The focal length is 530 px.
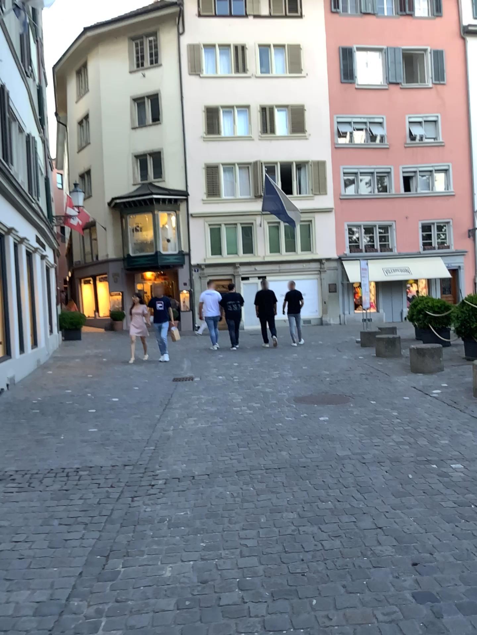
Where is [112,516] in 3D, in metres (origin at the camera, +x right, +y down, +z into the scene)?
(-0.77, 1.26, 3.24)

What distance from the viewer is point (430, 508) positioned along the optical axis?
3062mm

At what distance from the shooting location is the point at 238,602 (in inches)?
88.3

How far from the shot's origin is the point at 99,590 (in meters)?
2.42

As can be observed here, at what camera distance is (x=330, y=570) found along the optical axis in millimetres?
2438

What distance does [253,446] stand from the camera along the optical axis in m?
4.50

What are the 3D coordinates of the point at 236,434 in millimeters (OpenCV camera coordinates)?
(-13, 1146, 4910)

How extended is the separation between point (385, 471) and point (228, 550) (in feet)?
4.87

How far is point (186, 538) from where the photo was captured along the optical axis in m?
2.87

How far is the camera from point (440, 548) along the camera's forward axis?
2.59m

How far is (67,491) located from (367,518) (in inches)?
81.0

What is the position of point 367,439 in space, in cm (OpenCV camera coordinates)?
(110, 109, 448)

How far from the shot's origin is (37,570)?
2621mm

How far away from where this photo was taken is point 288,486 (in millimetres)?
3541
